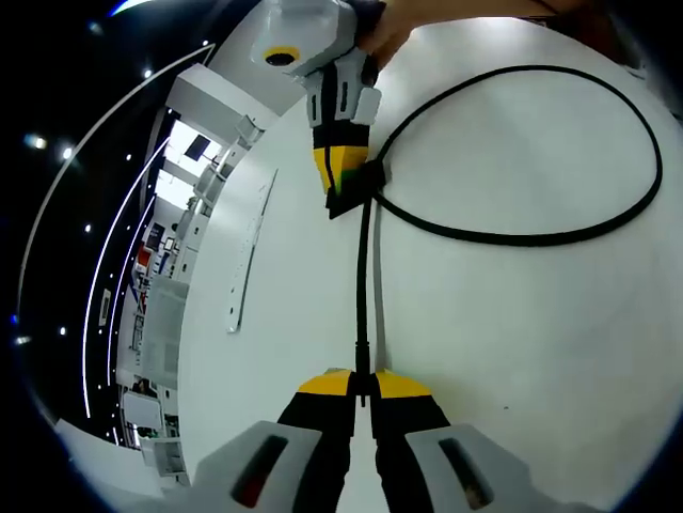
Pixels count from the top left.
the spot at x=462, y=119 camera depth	14 centimetres
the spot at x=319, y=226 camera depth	21 centimetres
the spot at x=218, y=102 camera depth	245 centimetres
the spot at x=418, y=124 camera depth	17 centimetres
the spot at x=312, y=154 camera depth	29 centimetres
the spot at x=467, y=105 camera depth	14 centimetres
